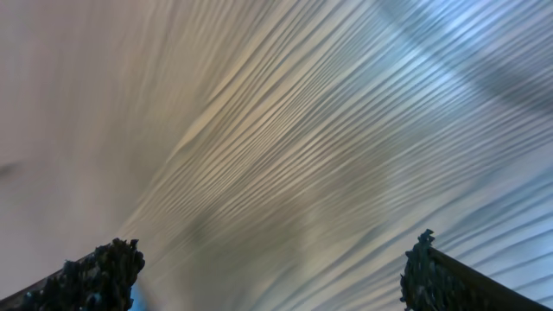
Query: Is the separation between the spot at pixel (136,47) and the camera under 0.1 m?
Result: No.
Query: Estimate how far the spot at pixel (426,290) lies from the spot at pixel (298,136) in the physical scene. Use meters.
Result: 0.140
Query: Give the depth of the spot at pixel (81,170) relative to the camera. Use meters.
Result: 0.485
